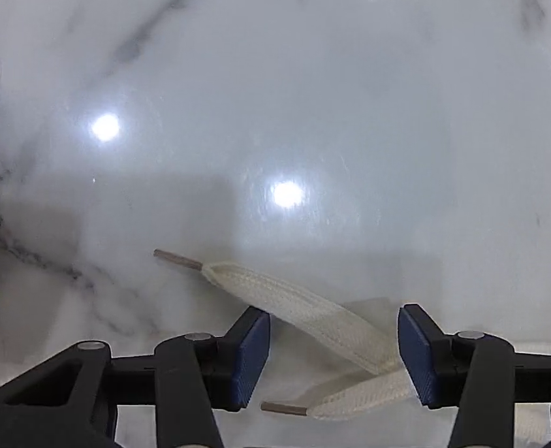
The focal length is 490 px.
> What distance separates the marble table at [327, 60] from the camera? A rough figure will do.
roughly 17 centimetres
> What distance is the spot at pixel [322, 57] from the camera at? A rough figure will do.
roughly 17 centimetres
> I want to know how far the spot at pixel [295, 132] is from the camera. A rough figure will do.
roughly 17 centimetres
